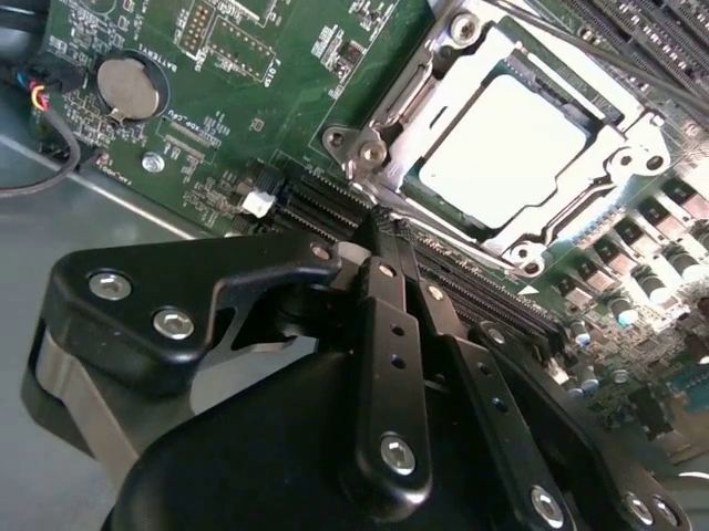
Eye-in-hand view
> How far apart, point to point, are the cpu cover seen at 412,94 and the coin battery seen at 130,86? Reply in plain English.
The segment joining the cpu cover seen at 412,94 and the coin battery seen at 130,86 has a length of 3.6in.
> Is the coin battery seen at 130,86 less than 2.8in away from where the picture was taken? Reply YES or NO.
NO
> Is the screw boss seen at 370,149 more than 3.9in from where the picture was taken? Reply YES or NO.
YES
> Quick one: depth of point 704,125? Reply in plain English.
The distance between the lens and point 704,125 is 5.5in.
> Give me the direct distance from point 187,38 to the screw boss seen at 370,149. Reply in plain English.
Point 187,38 and the screw boss seen at 370,149 are 2.7in apart.
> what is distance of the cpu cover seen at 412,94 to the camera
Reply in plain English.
The cpu cover seen at 412,94 appears at a camera distance of 5.3in.
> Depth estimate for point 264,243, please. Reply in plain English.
Seen from the camera, point 264,243 lies at a depth of 4.0in.
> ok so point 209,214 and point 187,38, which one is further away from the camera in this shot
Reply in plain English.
Between point 209,214 and point 187,38, the one lying at greater depth is point 209,214.
